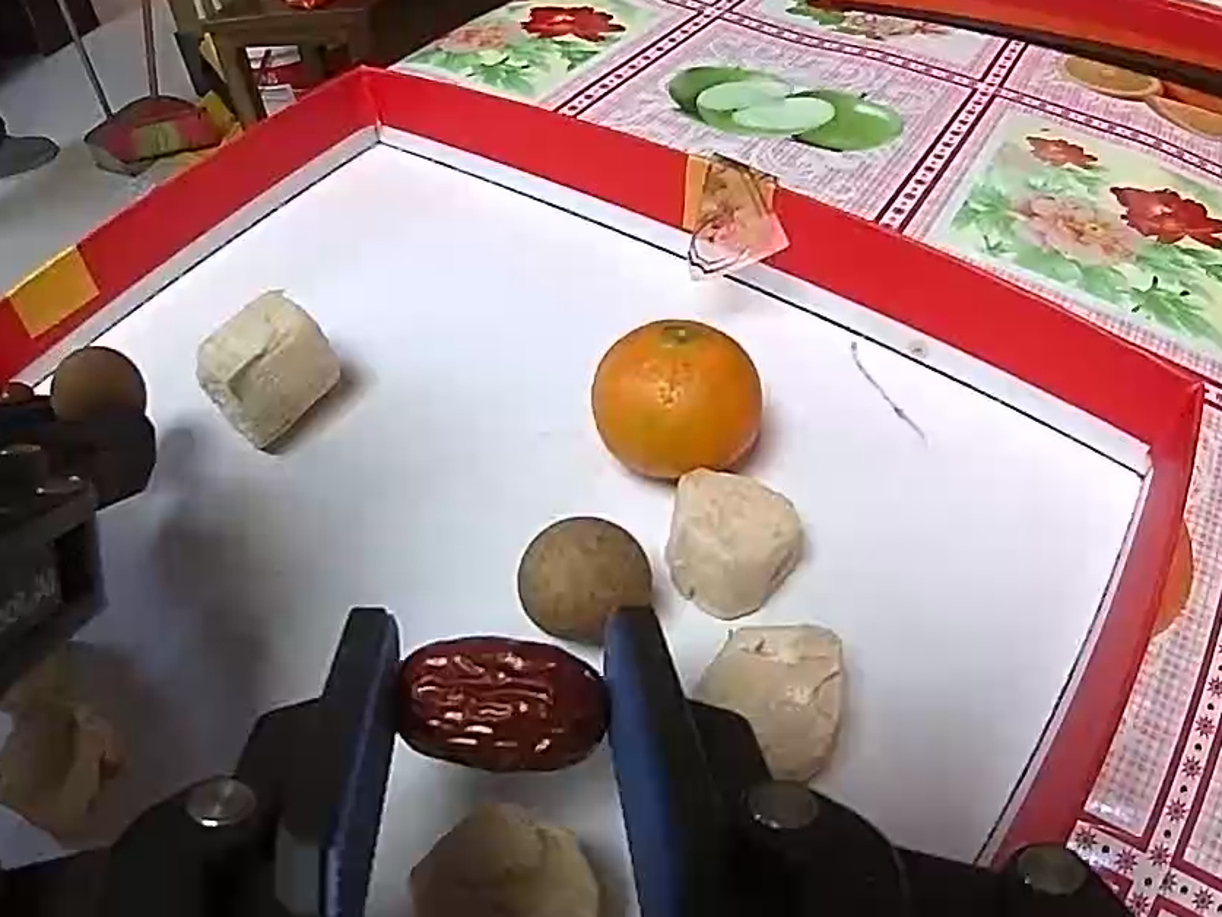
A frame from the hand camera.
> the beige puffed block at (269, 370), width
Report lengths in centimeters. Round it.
3
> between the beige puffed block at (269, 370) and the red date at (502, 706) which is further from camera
beige puffed block
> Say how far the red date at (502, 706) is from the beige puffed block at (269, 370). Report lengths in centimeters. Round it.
11
